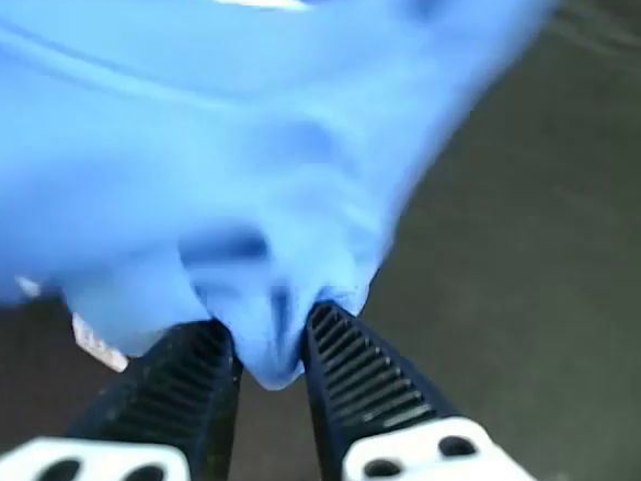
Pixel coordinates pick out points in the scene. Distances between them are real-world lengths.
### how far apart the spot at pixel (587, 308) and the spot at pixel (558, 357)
roughly 26 millimetres

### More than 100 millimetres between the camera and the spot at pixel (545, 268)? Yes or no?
yes

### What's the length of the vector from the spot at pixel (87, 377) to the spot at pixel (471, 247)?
roughly 166 millimetres

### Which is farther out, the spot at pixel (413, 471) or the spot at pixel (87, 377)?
the spot at pixel (87, 377)

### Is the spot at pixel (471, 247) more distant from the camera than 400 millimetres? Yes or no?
no

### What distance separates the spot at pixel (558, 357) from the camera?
roughly 215 millimetres

